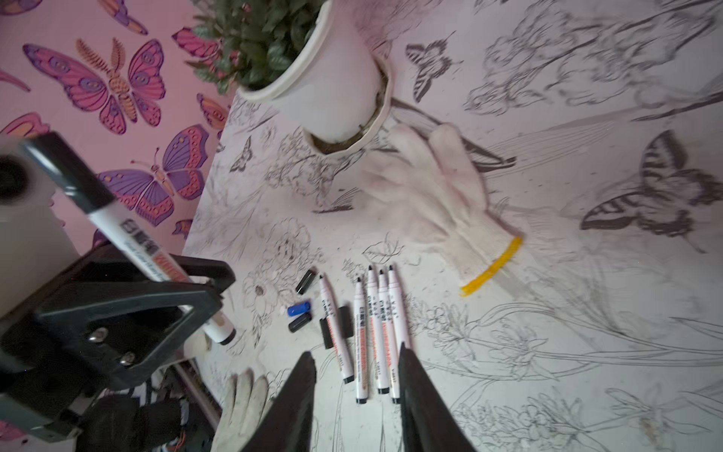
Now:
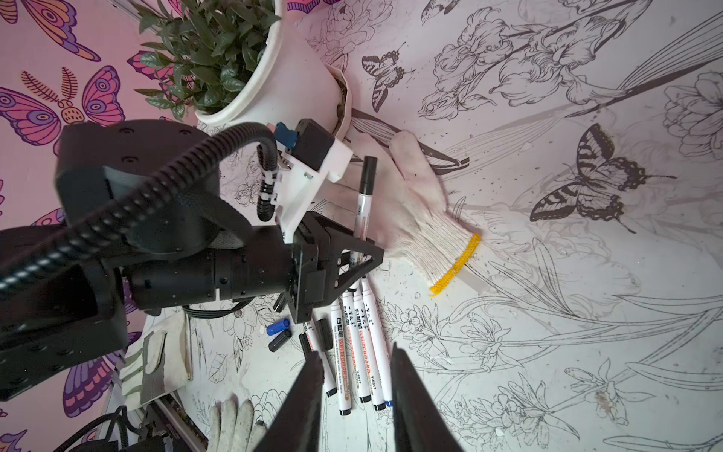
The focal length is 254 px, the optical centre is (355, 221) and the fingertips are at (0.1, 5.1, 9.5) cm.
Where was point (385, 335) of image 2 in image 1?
[409, 330]
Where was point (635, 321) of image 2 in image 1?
[694, 348]
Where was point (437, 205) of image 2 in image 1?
[476, 204]
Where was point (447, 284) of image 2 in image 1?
[481, 285]
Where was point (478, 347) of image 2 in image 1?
[509, 354]
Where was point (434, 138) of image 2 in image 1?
[479, 133]
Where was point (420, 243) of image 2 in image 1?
[455, 240]
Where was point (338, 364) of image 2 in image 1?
[358, 353]
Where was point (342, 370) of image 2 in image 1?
[362, 359]
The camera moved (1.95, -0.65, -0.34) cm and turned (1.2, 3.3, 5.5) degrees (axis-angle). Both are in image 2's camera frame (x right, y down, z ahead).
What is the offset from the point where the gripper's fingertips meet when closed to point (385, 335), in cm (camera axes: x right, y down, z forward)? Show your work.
In image 1: (409, 330)
Lens distortion: small, but non-square pixels can throw off triangulation
Estimated depth ≈ 28.1 cm
Right of the camera ≈ 3.4 cm
Down from the camera ≈ 11.8 cm
From the fingertips = (right, down, depth) - fingertips = (3.4, 11.8, 28.1) - (0.1, 5.1, 9.5) = (3.3, 6.7, 18.6) cm
Between the fingers? no
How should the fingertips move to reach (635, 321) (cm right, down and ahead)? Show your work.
In image 1: (694, 348)
Lens distortion: small
Without the rotation = (694, 348) rotated by (-1.2, -3.3, -5.5) degrees = (669, 315)
Parallax in x = 669 - 635 = 34 px
Pixels from centre = 669 - 355 = 314 px
Depth = (focal length * move right - pixels from centre * move ahead) / parallax = (254 * 1.95 - 314 * (-0.34)) / 34 = (495.3 - (-106.76)) / 34 = 602.06 / 34 = 17.7 cm
Right of the camera ≈ 19.6 cm
Down from the camera ≈ 6.5 cm
From the fingertips = (right, down, depth) - fingertips = (19.6, 6.5, 17.7) - (0.1, 5.1, 9.5) = (19.5, 1.4, 8.2) cm
Between the fingers? no
